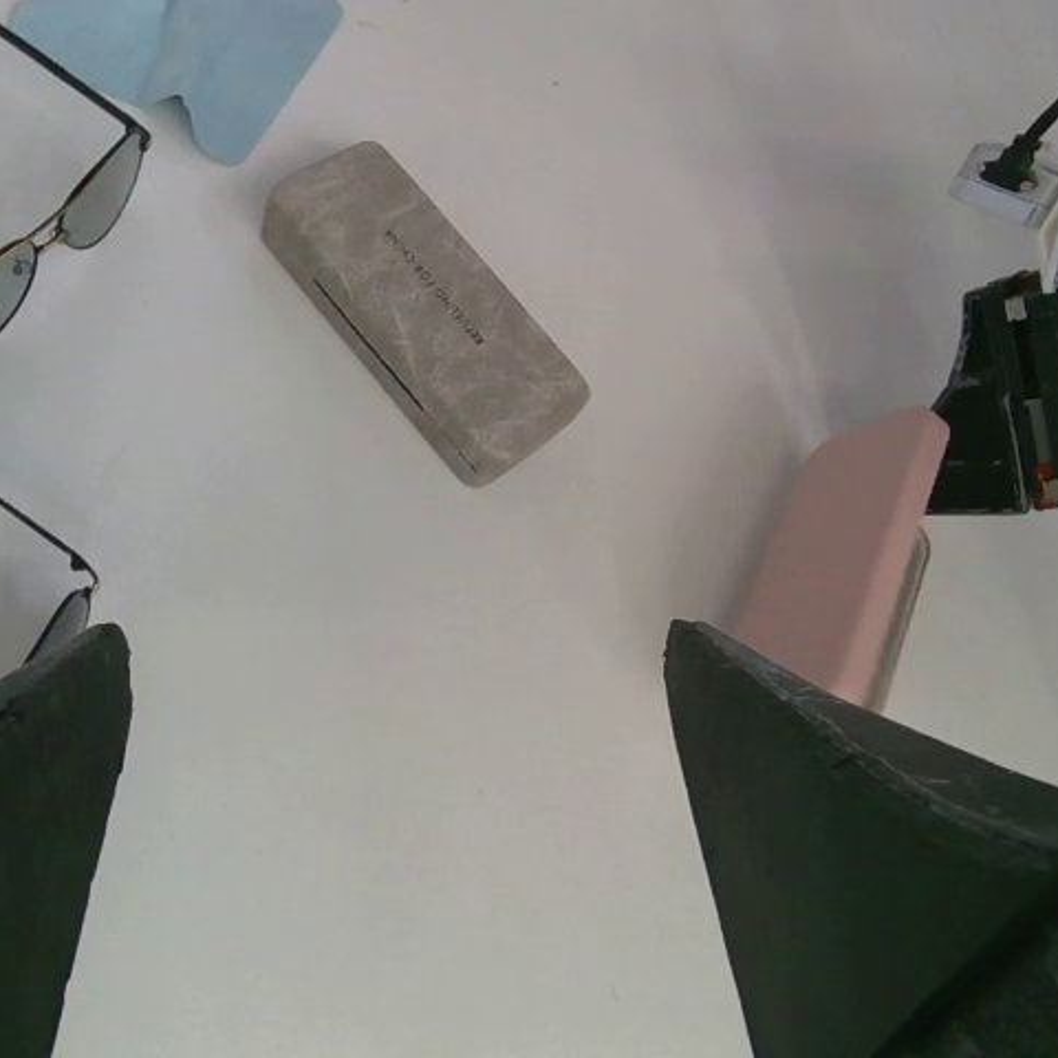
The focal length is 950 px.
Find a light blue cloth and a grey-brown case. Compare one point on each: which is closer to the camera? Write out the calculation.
Light blue cloth: pixel (208, 56), depth ≈ 46.3 cm
Grey-brown case: pixel (422, 309), depth ≈ 41.0 cm
Comparison: 41.0 < 46.3
Answer: grey-brown case
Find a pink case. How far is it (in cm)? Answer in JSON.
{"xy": [840, 558], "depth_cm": 40.5}
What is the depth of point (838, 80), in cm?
60.7
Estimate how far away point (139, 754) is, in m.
0.346
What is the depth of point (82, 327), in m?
0.398
